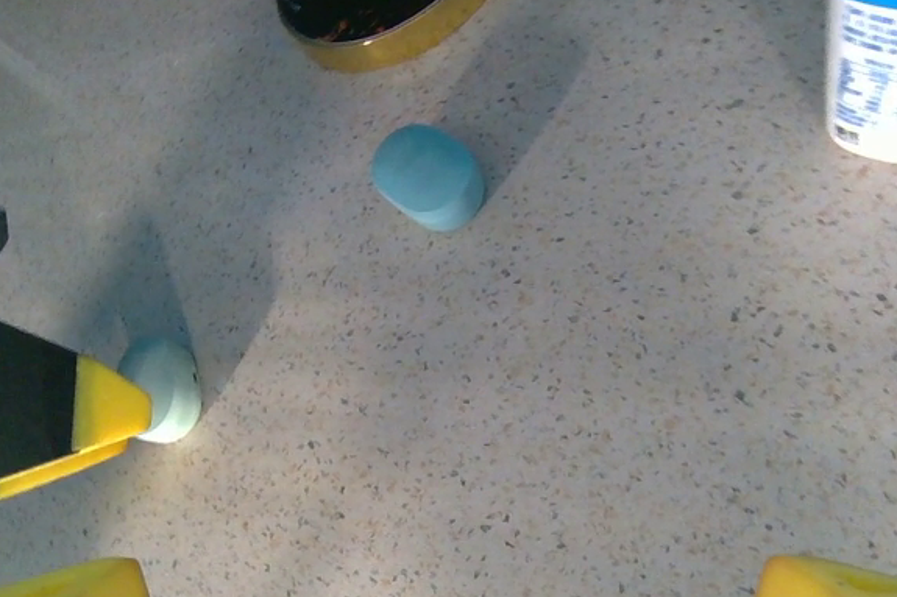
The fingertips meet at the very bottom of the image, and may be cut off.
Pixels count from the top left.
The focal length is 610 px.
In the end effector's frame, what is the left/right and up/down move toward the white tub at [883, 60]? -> 0.130 m to the right and 0.074 m up
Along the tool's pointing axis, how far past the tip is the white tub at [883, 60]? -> 0.134 m
